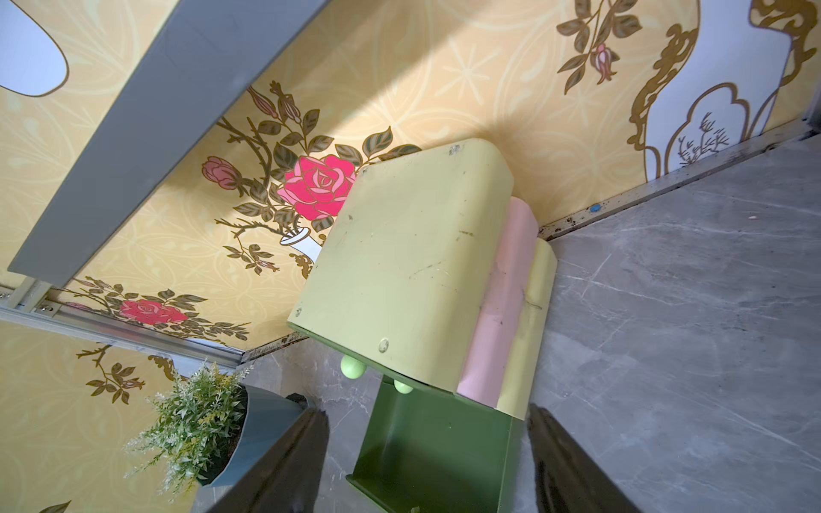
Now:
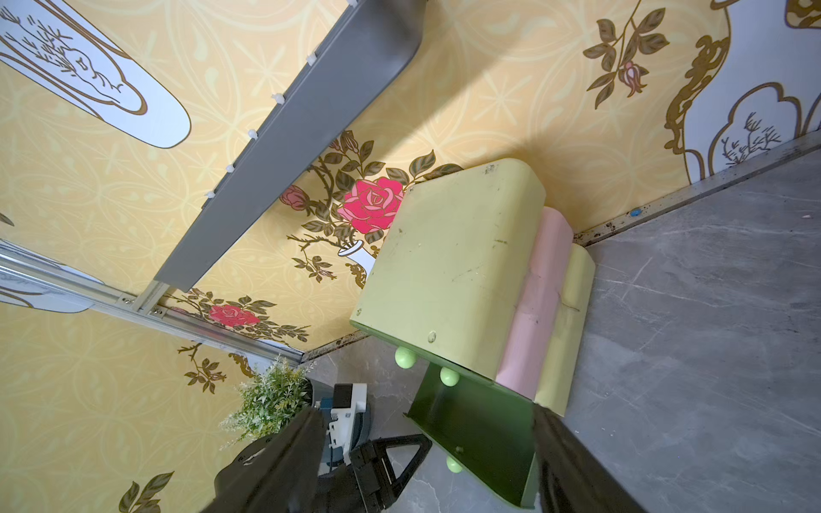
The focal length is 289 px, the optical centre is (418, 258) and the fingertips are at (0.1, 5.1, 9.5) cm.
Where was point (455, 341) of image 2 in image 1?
[410, 352]
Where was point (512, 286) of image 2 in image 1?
[477, 285]
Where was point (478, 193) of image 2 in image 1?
[441, 176]
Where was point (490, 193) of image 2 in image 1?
[454, 177]
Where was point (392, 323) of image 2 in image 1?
[337, 327]
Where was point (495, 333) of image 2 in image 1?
[457, 340]
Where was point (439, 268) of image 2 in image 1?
[394, 262]
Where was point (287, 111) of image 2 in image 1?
[172, 34]
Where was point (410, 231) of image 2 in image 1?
[362, 219]
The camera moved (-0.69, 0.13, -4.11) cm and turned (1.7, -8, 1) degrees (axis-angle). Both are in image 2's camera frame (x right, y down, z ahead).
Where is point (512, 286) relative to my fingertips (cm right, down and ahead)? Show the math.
Match in image 1: (477, 285)
Lens distortion: small
Corrected for the turn = (477, 285) rotated by (-1.7, 8, -1) degrees = (521, 293)
Parallax in x = 521 - 512 = 9 px, too small to triangulate
Estimated depth: about 27.0 cm
Right of the camera = (x - centre x) * depth / focal length = (512 - 418) * 27.0 / 289 = 8.8 cm
Down from the camera = (y - centre y) * depth / focal length = (286 - 258) * 27.0 / 289 = 2.6 cm
From the fingertips = (right, down, depth) - fingertips = (8.8, 2.6, 27.0) - (0.1, 5.1, 9.5) = (8.7, -2.5, 17.5) cm
Between the fingers? no
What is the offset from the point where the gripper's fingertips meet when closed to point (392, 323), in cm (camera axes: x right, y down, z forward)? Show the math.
Match in image 1: (337, 327)
Lens distortion: small
Corrected for the turn = (337, 327) rotated by (-1.7, 8, -1) degrees = (380, 335)
Parallax in x = 380 - 392 = -12 px
Pixels from centre = 380 - 418 = -38 px
Depth = (focal length * move right - pixels from centre * move ahead) / parallax = (289 * (-0.69) - (-38) * (-4.11)) / (-12) = (-199.41 - 156.18) / (-12) = -355.59 / (-12) = 29.6 cm
Right of the camera: about -2.7 cm
Down from the camera: about 6.3 cm
From the fingertips = (right, down, depth) - fingertips = (-2.7, 6.3, 29.6) - (0.1, 5.1, 9.5) = (-2.8, 1.2, 20.1) cm
Between the fingers? no
